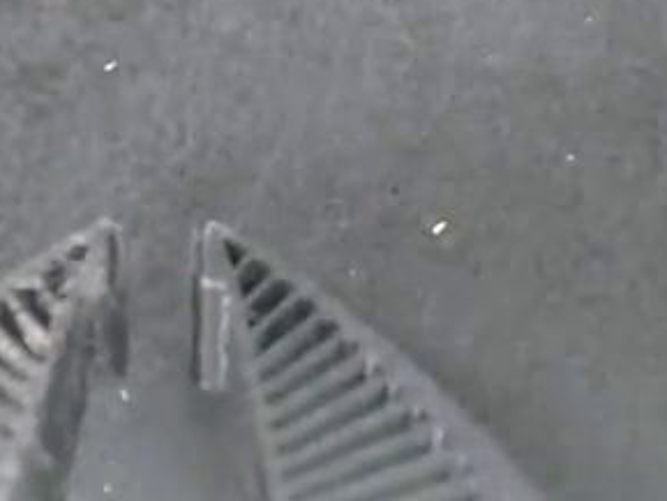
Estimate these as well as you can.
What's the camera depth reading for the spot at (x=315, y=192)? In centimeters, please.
Roughly 14.0 centimetres.
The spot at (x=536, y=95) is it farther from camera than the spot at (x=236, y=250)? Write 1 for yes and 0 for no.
1
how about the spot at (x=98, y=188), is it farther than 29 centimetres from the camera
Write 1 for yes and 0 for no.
0
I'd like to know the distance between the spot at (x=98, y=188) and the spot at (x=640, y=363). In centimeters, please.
Roughly 7.8 centimetres.
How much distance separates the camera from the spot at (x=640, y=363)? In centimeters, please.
Roughly 15.4 centimetres.
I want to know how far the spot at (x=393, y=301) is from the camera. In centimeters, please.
Roughly 14.2 centimetres.
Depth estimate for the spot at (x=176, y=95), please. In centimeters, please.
Roughly 14.4 centimetres.
